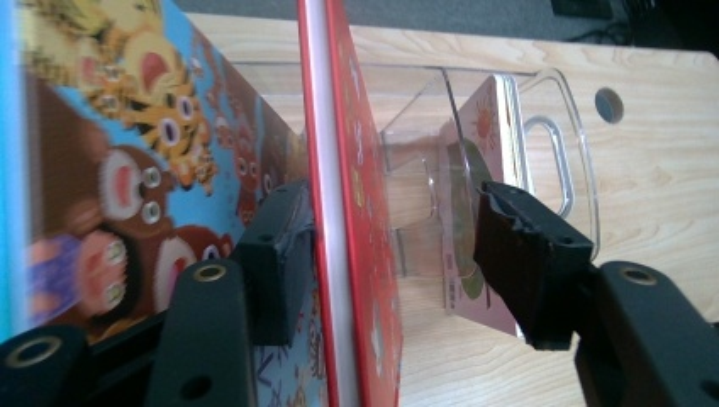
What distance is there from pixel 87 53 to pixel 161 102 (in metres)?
0.03

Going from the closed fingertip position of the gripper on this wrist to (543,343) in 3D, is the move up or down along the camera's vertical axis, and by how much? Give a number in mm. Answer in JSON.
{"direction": "down", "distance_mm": 28}

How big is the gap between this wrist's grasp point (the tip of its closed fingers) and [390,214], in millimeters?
247

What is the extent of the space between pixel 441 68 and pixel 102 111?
0.697 ft

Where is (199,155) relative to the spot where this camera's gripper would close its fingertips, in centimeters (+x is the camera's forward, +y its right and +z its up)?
(2.0, -6.7, 1.9)

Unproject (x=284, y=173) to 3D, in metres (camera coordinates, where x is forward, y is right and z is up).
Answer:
(0.243, -0.050, 0.020)

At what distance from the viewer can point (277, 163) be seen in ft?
0.76

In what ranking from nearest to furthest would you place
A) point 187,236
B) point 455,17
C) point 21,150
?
point 21,150 → point 187,236 → point 455,17

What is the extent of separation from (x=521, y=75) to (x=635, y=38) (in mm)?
1571

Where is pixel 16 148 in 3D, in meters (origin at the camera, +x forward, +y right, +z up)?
(0.066, -0.062, 0.010)

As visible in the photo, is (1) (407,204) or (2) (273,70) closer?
(2) (273,70)

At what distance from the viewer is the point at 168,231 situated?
0.353 ft

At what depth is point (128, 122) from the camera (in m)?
0.10

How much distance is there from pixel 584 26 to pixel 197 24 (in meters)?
1.56

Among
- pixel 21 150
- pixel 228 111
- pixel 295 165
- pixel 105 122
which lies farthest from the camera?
pixel 295 165

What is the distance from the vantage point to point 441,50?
0.41 m

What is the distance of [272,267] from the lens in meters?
0.07

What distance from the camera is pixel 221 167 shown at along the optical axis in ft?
0.49

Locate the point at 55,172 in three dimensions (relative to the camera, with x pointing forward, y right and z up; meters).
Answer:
(0.072, -0.060, 0.006)

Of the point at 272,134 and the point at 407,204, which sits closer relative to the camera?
the point at 272,134

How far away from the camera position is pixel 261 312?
0.253 ft

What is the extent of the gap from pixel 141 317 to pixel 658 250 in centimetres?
56.6

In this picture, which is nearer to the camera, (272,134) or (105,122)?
(105,122)

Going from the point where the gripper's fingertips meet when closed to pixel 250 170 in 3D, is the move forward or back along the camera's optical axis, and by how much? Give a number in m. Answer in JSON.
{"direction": "forward", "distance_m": 0.070}

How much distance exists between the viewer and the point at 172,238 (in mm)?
109

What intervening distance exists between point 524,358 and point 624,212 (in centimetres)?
23.0

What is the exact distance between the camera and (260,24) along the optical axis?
353 millimetres
